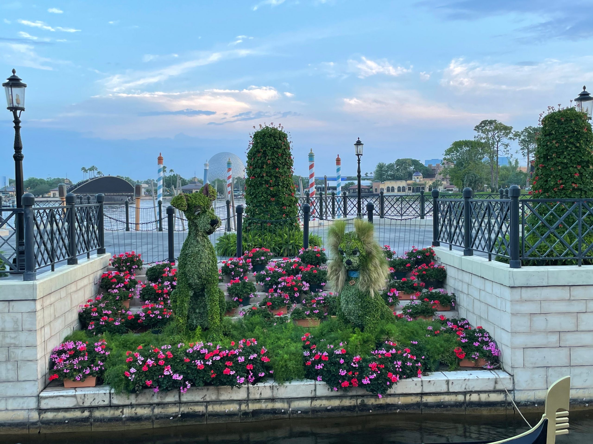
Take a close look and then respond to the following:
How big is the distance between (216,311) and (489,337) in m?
3.80

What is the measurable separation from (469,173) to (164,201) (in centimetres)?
2912

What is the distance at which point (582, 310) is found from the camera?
18.5 ft

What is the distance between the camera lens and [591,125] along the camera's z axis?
6.50 meters

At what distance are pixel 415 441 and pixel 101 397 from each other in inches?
146

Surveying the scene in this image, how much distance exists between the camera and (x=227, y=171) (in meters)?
24.6

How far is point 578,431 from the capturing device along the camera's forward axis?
5.07 meters

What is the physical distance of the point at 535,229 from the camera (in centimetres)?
611

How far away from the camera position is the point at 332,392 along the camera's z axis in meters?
5.41

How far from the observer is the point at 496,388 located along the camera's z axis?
18.3 feet

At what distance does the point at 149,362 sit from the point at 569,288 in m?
5.35

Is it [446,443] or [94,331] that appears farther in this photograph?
[94,331]

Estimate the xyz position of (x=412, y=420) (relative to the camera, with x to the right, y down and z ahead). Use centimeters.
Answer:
(142, 242, 535)

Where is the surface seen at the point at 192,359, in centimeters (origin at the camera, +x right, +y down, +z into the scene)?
(-128, 169, 539)

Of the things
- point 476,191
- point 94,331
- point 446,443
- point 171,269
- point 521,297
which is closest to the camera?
point 446,443

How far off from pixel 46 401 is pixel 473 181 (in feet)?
147

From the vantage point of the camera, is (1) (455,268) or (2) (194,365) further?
(1) (455,268)

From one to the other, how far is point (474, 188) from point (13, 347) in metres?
44.4

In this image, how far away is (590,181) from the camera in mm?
6355

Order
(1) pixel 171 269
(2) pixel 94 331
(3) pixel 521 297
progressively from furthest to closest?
1. (1) pixel 171 269
2. (2) pixel 94 331
3. (3) pixel 521 297

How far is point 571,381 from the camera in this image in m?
5.69

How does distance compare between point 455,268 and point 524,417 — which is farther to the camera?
point 455,268

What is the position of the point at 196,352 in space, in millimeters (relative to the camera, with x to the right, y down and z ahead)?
(-1244, 1631, 5473)
